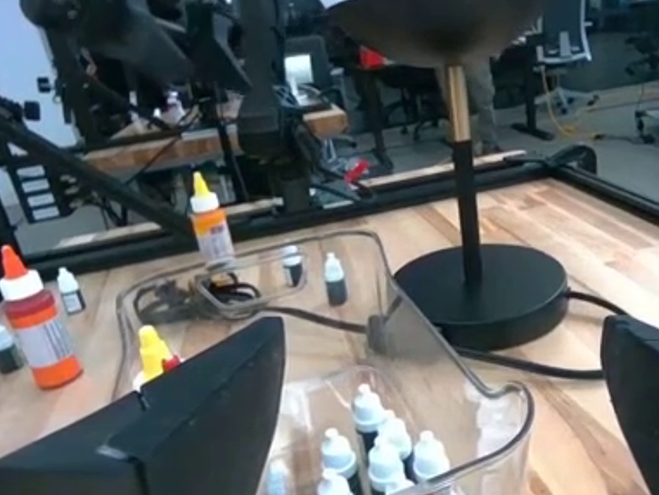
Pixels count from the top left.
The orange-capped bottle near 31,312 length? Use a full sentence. A ruler laid along the orange-capped bottle near 31,312 would read about 4.8 in.
